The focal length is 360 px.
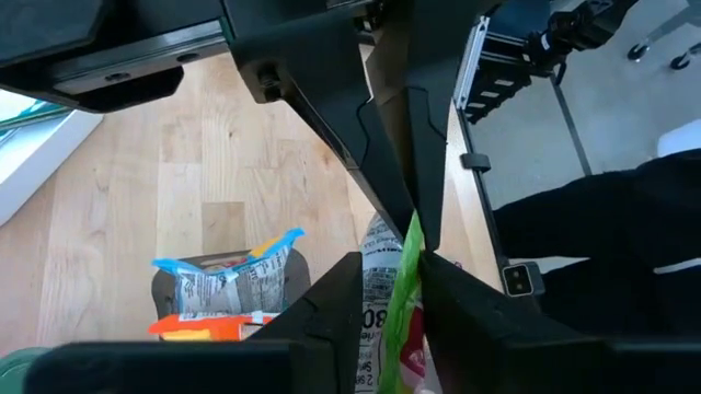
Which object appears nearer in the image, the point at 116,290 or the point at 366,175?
the point at 366,175

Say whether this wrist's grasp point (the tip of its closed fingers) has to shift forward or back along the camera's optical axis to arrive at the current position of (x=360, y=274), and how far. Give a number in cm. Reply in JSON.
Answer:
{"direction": "back", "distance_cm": 1.9}

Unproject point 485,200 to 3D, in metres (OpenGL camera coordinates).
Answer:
(0.218, 0.000, -0.585)

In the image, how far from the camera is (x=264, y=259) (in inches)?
11.96

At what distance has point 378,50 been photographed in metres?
0.123

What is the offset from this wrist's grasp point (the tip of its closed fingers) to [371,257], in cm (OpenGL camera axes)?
(-0.4, 0.0, -0.9)

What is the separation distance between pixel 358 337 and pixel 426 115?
0.214 feet

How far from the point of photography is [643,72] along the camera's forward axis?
9.501 feet

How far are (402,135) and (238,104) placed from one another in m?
0.415

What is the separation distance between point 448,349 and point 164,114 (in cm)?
45.4

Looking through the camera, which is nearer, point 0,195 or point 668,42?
point 0,195

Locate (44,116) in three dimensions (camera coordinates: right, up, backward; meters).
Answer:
(-0.318, 0.087, -0.361)

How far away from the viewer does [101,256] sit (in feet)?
1.167

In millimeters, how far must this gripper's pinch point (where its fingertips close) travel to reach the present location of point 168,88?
98

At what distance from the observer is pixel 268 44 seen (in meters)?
0.086

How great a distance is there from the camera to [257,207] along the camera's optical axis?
43.6 centimetres

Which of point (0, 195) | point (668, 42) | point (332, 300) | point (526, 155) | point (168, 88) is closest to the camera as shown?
point (332, 300)

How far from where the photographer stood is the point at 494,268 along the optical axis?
0.542 m

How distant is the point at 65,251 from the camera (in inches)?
13.62

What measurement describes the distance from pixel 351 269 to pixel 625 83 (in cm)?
350.3

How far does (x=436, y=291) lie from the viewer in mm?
86

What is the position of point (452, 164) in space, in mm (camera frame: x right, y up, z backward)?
(164, 59, -585)

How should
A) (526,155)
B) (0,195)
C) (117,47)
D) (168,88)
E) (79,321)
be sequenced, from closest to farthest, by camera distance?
1. (117,47)
2. (168,88)
3. (0,195)
4. (79,321)
5. (526,155)

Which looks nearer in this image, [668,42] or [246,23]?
[246,23]

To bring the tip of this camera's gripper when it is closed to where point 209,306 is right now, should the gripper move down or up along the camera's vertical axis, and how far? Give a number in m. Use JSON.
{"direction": "down", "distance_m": 0.065}

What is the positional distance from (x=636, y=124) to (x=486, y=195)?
9.062 ft

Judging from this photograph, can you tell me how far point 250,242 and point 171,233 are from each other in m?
0.085
